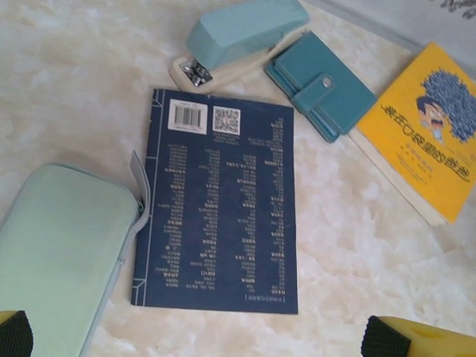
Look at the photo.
### With the gripper at the image centre, which of its sides is less likely to bump the mint pencil case located at (46, 265), left or right?
right

### If a scanner swept across the photo starting from its left edge, which would it reach first, the yellow book located at (423, 127) or the teal wallet located at (321, 83)?
the teal wallet

### A person stands across from the camera looking straight at it. To that person, is the teal wallet located at (321, 83) on the right or left side of the yellow book located at (423, 127)?
right

